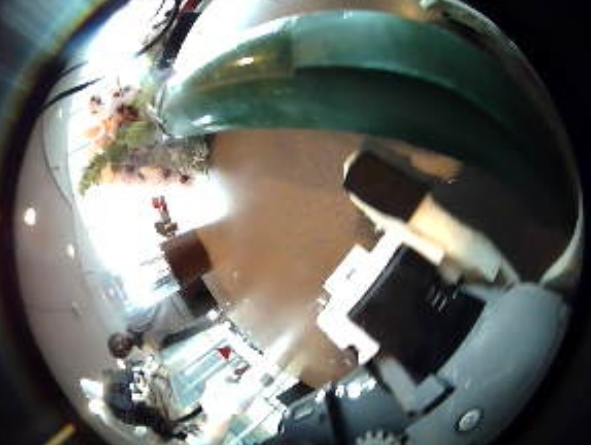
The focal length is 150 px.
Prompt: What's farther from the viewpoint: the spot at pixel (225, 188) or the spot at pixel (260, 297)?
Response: spot at pixel (260, 297)

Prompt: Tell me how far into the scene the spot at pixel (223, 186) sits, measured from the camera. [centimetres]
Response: 16.4

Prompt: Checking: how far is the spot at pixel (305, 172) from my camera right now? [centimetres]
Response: 9.4

